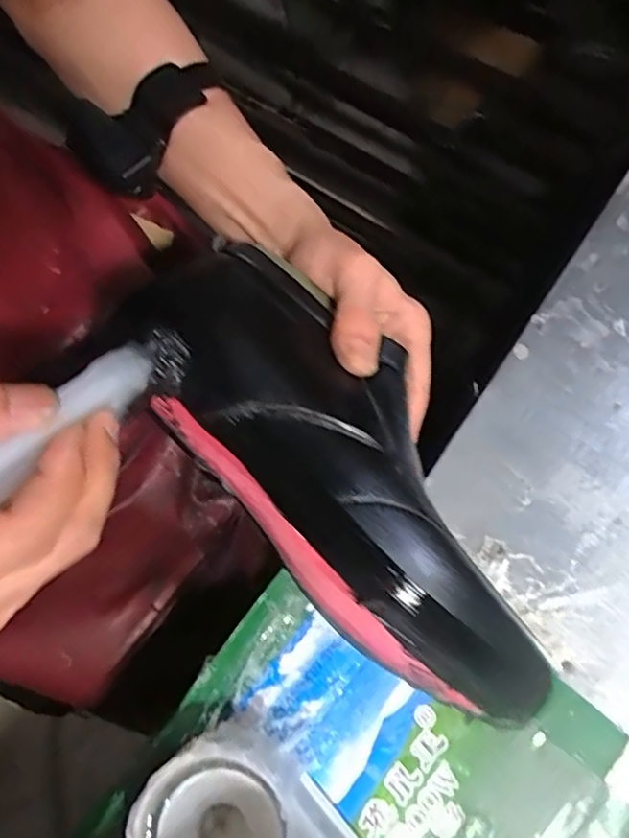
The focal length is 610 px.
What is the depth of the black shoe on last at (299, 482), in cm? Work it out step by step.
Edges: (171, 271), (537, 713)
Real size: about 27.2 cm
Size in pixels = sqrt((537 - 171)^2 + (713 - 271)^2) = 574 px
Depth = focal length * real size / size in pixels = 610 * 27.2 / 574 = 28.9 cm
